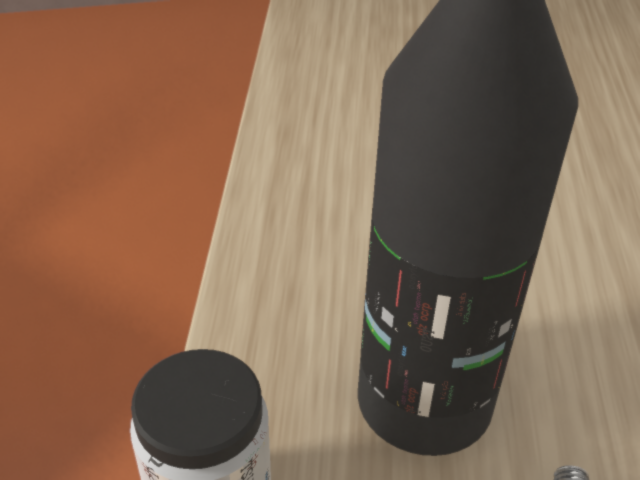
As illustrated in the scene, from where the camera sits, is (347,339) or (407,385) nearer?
(407,385)

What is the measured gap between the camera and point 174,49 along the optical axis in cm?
243.3

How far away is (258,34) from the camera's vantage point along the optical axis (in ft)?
8.224

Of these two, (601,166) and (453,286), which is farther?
(601,166)

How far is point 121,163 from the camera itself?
202.8 cm

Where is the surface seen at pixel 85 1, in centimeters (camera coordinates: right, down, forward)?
(-74.7, -76.0, 260.5)

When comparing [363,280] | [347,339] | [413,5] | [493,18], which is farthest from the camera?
[413,5]

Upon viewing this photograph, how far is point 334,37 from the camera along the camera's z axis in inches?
34.09

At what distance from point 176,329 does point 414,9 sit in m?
0.933

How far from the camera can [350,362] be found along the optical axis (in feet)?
1.801

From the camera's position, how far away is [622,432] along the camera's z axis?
1.680 ft

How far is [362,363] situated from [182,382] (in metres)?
0.133

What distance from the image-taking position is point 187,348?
55.5 cm

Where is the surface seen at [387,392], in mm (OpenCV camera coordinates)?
(39, 88, 473)

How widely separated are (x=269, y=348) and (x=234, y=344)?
0.079 ft

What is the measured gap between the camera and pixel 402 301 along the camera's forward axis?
41.8 cm

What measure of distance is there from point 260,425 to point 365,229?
272mm

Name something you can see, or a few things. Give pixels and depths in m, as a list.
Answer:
- jar [200, 419]: 0.383 m
